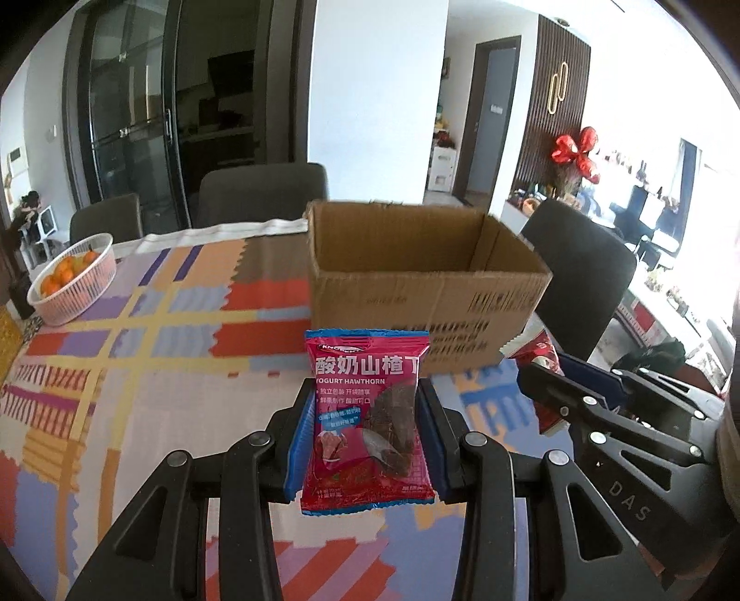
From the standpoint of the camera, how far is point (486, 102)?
2.505 m

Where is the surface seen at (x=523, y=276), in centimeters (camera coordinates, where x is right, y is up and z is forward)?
(14.3, 3.5, 23.0)

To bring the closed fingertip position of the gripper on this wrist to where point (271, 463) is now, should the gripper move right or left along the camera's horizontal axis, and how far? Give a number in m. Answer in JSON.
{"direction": "left", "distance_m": 0.027}

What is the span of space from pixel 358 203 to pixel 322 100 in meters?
1.098

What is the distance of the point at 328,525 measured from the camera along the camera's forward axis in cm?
19.4

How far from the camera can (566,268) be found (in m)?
0.631

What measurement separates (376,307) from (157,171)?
1720 mm

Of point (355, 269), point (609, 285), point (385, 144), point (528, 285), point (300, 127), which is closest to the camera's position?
point (528, 285)

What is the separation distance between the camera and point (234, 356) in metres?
0.324

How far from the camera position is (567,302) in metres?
0.631

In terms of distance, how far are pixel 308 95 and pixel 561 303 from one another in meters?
1.278

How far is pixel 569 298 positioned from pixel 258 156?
1630mm

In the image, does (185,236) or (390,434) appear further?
(185,236)

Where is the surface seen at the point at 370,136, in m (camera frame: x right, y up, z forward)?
(0.019, 0.845, 1.157)

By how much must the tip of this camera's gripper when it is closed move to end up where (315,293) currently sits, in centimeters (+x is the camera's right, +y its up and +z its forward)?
(-3.9, 5.1, 8.3)

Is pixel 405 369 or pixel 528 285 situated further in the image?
pixel 528 285

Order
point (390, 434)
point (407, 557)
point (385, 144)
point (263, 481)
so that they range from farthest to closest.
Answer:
point (385, 144) → point (407, 557) → point (390, 434) → point (263, 481)

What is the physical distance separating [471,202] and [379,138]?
2403 mm

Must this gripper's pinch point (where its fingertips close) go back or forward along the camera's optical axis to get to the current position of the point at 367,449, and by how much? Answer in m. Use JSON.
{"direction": "back", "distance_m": 0.028}

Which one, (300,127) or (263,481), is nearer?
(263,481)

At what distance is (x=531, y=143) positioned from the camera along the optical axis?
1838 millimetres

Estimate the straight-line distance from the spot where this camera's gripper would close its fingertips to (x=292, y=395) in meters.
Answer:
0.189

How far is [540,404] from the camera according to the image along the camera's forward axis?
12.5cm

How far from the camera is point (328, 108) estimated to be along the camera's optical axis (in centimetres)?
103.3

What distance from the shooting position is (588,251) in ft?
1.876

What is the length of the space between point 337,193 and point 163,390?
4.194 feet

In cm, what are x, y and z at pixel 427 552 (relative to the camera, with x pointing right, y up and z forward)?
(5.2, -20.5, 17.7)
